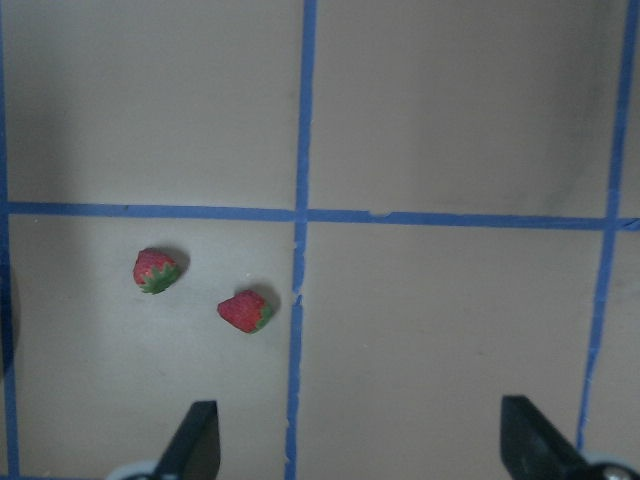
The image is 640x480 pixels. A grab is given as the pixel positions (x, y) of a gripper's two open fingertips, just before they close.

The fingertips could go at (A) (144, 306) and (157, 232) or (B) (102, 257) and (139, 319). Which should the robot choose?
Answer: A

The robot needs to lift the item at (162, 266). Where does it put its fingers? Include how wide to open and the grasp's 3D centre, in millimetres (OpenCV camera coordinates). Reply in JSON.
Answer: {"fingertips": [[140, 236], [177, 298]], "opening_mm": 57, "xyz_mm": [-127, 21, 363]}

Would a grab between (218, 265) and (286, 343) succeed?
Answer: Yes

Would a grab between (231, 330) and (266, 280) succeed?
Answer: Yes

